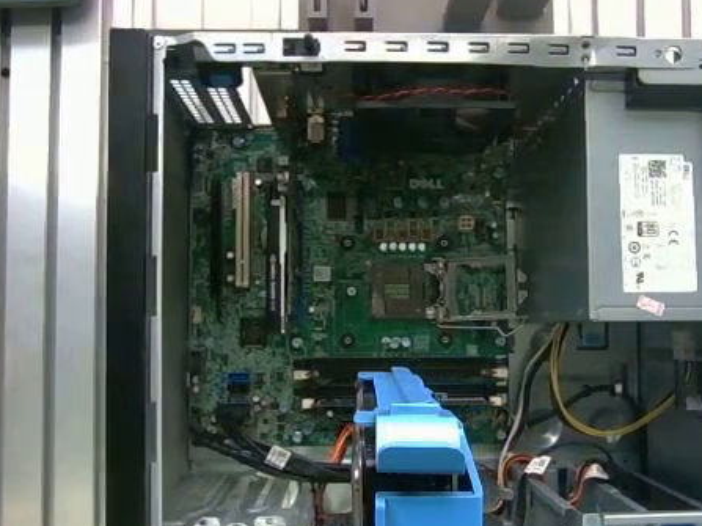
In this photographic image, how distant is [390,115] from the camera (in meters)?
0.36

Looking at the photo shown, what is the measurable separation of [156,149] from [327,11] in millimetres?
226

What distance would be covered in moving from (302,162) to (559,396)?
261 mm

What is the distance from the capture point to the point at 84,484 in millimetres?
481

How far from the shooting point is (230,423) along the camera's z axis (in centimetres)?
42.5

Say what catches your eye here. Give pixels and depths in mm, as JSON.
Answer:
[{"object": "motherboard", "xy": [372, 266], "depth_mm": 479}]

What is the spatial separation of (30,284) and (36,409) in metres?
0.10

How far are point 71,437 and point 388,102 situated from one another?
35.5 centimetres

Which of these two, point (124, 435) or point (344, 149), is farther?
point (344, 149)

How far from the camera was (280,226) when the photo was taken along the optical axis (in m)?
0.41

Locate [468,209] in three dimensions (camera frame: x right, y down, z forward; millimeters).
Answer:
(92, -41, 485)

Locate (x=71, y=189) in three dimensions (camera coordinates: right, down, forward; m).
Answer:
(-0.222, -0.058, 0.505)

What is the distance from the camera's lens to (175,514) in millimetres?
352

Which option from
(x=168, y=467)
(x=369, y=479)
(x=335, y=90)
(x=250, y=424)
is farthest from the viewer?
(x=250, y=424)

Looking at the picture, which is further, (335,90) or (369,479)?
(335,90)

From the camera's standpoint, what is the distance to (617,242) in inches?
13.50

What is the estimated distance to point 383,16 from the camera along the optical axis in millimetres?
513

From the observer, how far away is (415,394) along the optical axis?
0.16 metres
